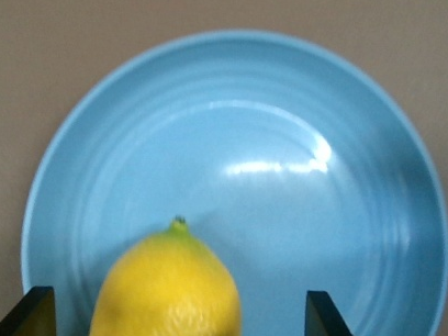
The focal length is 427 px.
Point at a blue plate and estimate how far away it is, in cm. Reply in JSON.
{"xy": [292, 156], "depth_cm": 21.9}
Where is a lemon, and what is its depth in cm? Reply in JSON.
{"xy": [166, 321], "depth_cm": 14.6}
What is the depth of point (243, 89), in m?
0.214
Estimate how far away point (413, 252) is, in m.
0.207
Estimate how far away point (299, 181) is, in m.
0.218
